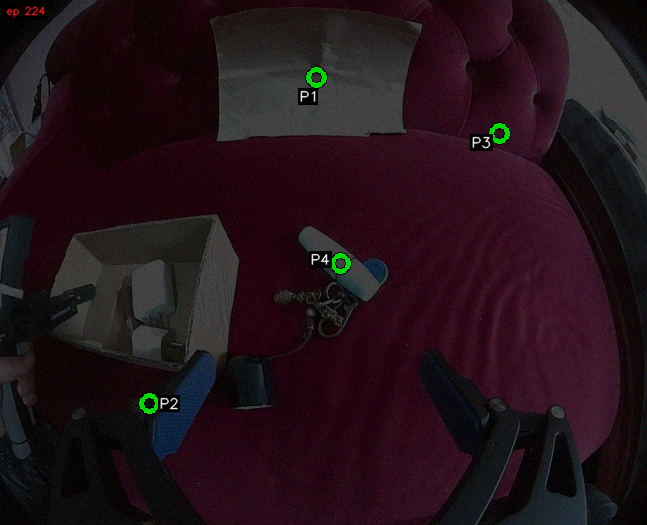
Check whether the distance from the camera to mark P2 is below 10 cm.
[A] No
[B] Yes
[B]
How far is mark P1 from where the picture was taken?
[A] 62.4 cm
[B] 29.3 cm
[B]
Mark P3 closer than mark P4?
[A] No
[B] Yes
[A]
